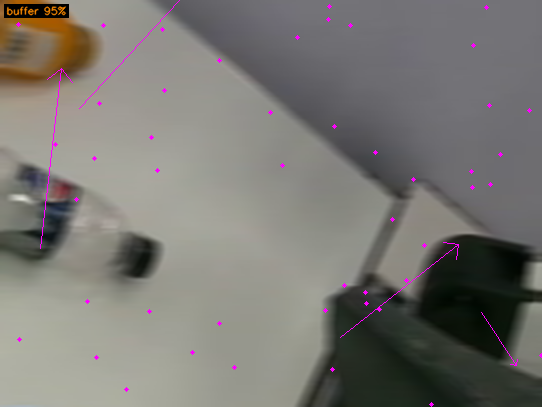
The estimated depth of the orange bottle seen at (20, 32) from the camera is 57.7 centimetres.
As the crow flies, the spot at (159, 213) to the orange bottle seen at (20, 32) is 17.9 centimetres.
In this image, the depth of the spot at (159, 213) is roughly 62.4 centimetres.
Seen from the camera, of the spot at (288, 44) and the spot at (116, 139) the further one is the spot at (288, 44).
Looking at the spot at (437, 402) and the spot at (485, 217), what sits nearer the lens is the spot at (437, 402).
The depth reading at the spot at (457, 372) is 9.9 centimetres.
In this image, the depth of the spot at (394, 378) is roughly 11.1 centimetres.
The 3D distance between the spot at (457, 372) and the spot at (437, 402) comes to 0.5 centimetres.
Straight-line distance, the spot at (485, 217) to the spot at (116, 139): 44.3 centimetres.
